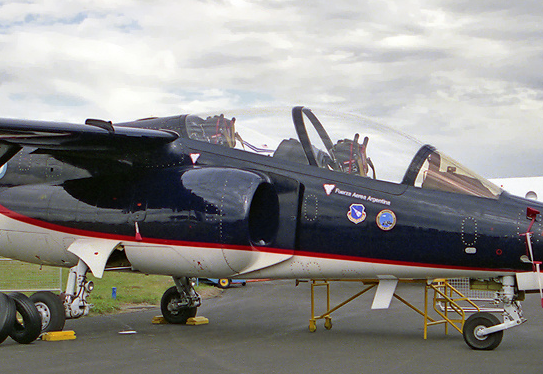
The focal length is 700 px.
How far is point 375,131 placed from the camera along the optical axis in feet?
31.5

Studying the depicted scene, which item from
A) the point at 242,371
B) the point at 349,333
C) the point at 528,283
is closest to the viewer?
the point at 242,371

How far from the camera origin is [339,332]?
1095 centimetres

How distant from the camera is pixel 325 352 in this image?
28.7ft

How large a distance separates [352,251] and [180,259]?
7.73 feet

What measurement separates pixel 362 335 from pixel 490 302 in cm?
193

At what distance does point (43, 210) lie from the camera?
34.9 feet

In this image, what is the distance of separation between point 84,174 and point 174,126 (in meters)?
1.56

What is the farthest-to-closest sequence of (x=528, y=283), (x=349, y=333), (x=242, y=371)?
(x=349, y=333) > (x=528, y=283) > (x=242, y=371)

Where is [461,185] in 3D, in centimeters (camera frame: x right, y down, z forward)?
(236, -1, 914)

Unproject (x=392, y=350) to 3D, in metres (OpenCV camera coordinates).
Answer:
(1.50, 2.05, 8.99)

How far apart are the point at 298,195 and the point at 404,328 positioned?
362cm

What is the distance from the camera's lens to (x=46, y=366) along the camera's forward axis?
7.50 meters

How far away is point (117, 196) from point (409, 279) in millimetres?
4234

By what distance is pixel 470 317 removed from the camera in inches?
363

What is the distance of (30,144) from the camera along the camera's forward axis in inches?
378

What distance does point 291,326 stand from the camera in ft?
38.6

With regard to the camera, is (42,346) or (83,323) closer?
(42,346)

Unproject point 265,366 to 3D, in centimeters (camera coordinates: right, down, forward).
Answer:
(-7, 196, 766)

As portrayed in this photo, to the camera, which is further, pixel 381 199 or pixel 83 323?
pixel 83 323

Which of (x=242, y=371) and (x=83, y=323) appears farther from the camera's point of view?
(x=83, y=323)

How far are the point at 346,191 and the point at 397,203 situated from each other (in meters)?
0.66

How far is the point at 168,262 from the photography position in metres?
9.84
